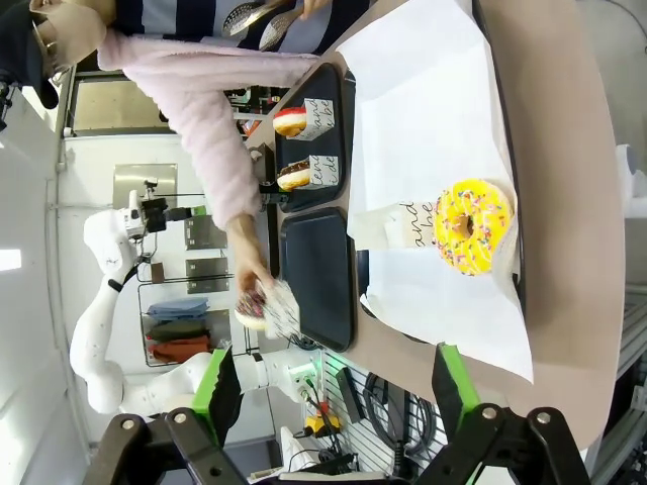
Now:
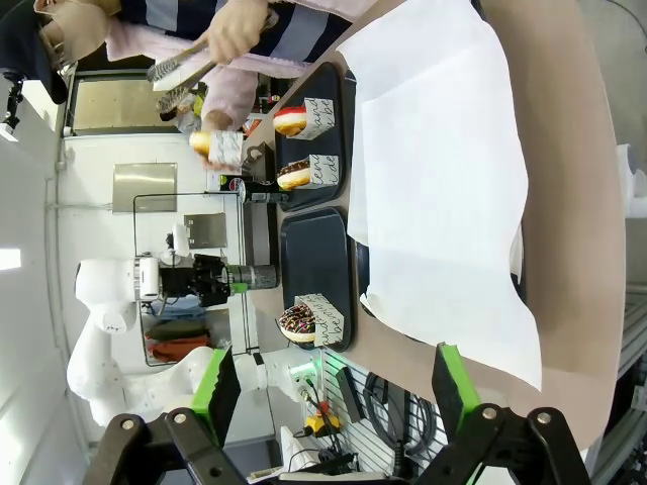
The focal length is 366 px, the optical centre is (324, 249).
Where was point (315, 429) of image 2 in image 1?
[315, 430]
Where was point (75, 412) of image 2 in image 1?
[75, 413]
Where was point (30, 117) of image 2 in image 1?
[30, 119]
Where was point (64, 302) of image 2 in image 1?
[64, 302]
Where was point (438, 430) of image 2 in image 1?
[437, 431]
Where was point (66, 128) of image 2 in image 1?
[66, 129]
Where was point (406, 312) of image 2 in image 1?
[406, 312]
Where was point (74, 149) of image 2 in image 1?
[74, 149]
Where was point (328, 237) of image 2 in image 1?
[327, 238]
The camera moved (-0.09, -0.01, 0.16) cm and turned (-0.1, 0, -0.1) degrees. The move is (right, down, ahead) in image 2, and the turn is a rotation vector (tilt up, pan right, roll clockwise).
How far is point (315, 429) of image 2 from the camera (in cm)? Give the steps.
Match in image 1: (315, 430)
Lens distortion: too large to triangulate
Estimated depth ≈ 102.8 cm
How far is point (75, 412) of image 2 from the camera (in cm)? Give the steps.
Match in image 1: (75, 413)
Lens distortion: too large to triangulate
Estimated depth ≈ 328.7 cm
